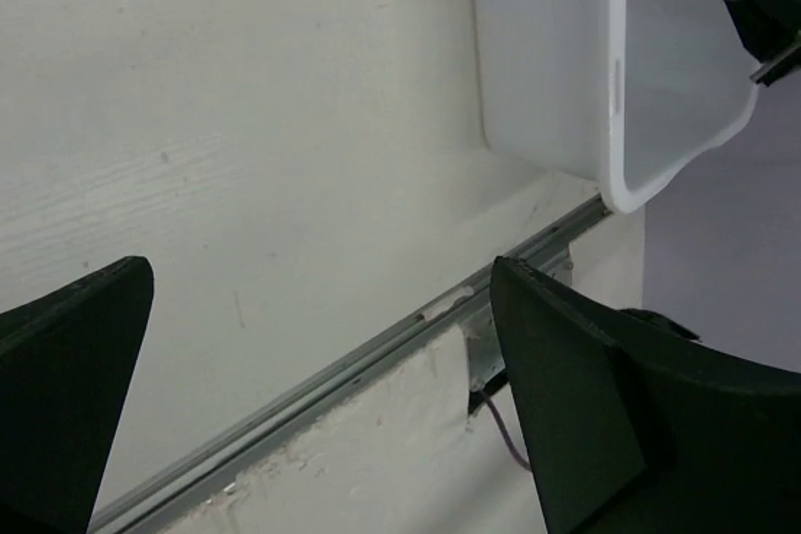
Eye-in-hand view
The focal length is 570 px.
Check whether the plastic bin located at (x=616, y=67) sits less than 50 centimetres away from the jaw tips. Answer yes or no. yes
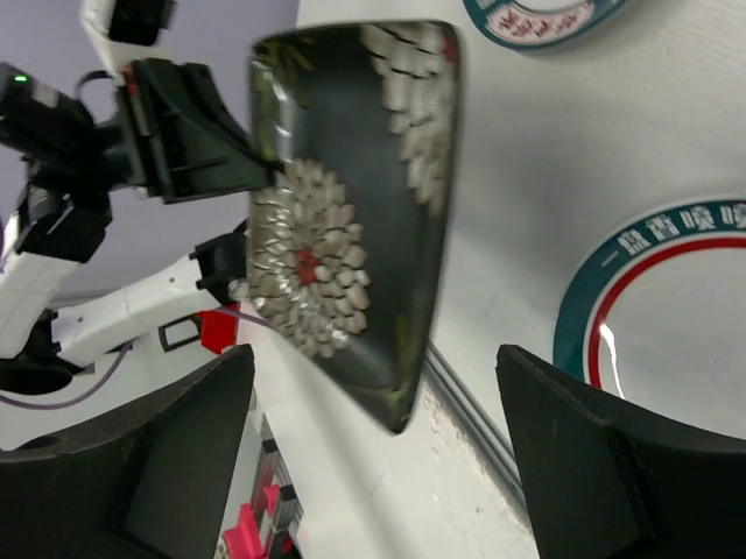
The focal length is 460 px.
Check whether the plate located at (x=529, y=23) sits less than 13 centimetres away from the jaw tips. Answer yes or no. no
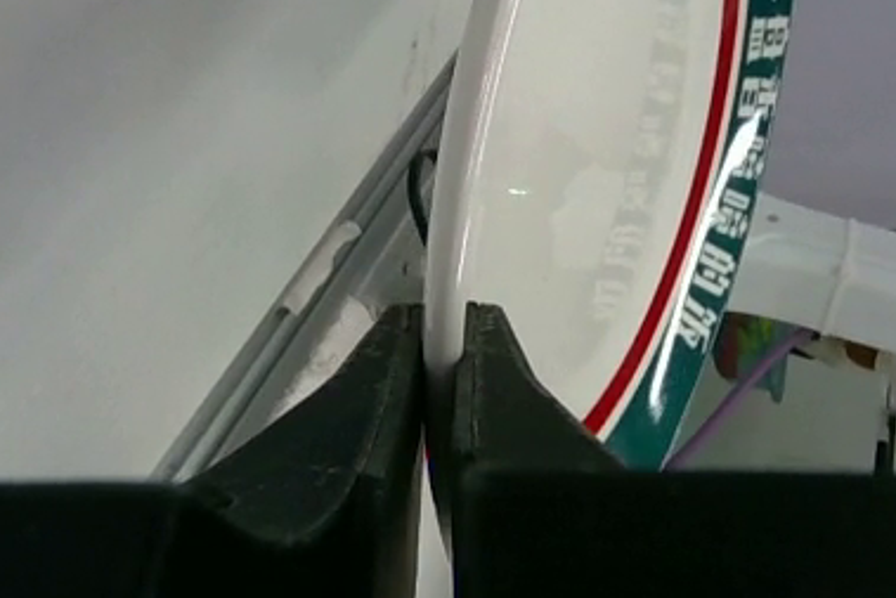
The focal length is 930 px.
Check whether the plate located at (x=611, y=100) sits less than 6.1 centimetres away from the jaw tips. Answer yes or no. no
